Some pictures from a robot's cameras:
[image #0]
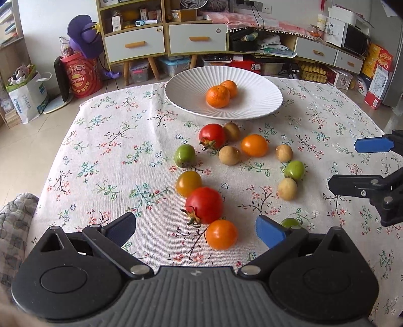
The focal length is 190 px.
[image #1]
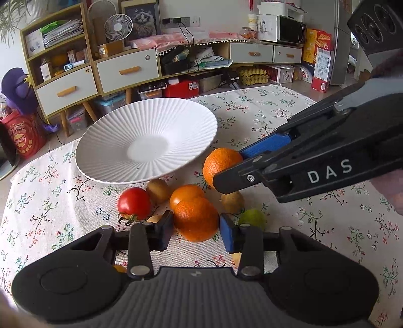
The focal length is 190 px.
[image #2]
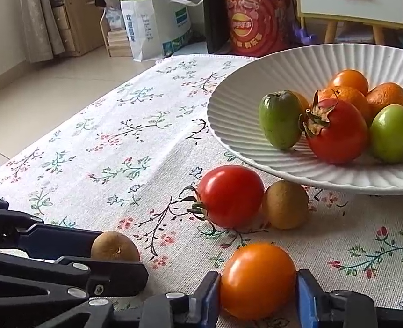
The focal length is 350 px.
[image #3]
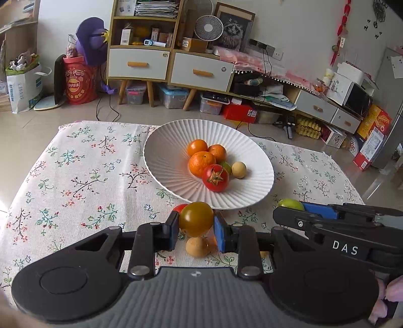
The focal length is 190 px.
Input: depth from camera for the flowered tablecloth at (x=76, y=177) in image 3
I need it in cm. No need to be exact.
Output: Around 25 centimetres
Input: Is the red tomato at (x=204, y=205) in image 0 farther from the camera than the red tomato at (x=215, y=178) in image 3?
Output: No
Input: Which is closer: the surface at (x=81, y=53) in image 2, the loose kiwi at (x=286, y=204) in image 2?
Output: The loose kiwi at (x=286, y=204) in image 2
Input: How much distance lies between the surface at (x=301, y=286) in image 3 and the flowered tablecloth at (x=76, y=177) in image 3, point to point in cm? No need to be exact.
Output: Around 31 centimetres
